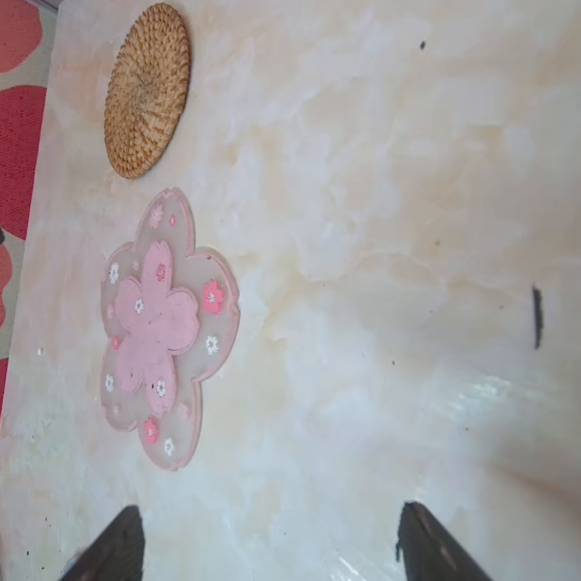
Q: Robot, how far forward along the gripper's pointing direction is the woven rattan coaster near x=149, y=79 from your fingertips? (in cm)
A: Around 23.2 cm.
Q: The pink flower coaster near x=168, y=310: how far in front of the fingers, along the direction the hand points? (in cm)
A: Around 13.8 cm.
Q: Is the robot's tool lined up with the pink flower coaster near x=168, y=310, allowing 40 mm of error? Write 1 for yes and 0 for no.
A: 0
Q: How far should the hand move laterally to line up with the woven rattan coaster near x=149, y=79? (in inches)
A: 3.2 in left.
